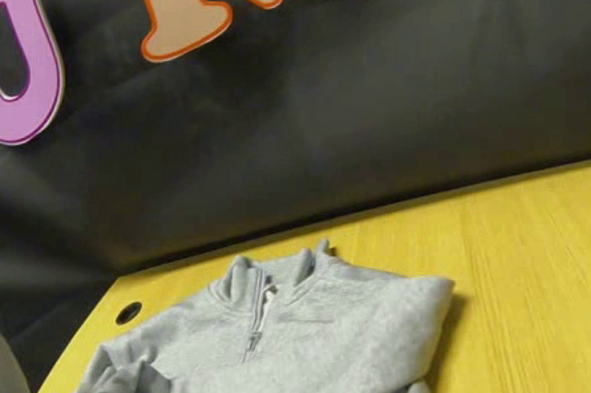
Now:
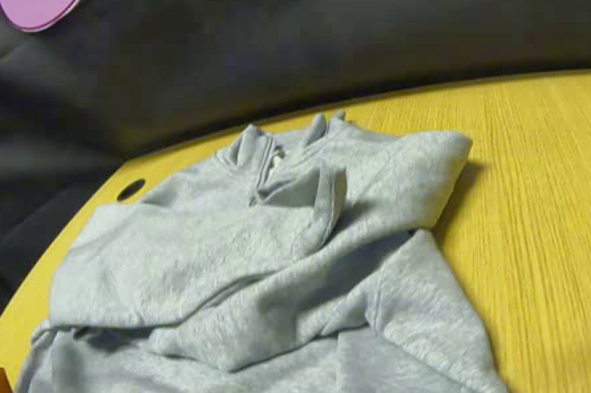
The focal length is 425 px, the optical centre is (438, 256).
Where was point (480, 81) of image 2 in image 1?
[454, 190]
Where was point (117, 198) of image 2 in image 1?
[116, 321]
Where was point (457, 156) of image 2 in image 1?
[442, 302]
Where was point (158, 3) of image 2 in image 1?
[134, 123]
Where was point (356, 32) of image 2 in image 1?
[330, 152]
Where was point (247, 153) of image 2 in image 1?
[240, 288]
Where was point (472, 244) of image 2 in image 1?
[463, 386]
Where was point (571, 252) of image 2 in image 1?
[553, 383]
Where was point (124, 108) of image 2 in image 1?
[113, 225]
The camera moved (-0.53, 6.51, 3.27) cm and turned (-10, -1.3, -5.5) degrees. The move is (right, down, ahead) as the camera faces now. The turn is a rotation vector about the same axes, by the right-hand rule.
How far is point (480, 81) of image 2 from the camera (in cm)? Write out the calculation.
Match in image 1: (454, 190)
Lens distortion: too large to triangulate
Depth ≈ 52.6 cm
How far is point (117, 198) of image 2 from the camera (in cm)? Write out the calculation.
Match in image 1: (116, 321)
Lens distortion: too large to triangulate
Depth ≈ 52.9 cm
